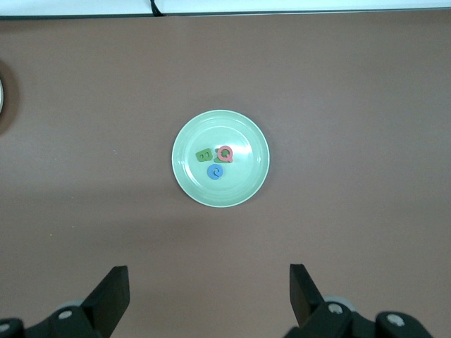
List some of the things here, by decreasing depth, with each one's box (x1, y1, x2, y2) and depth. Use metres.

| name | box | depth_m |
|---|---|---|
| light green plate | [172, 110, 270, 208] | 0.573 |
| pink letter | [217, 146, 233, 163] | 0.569 |

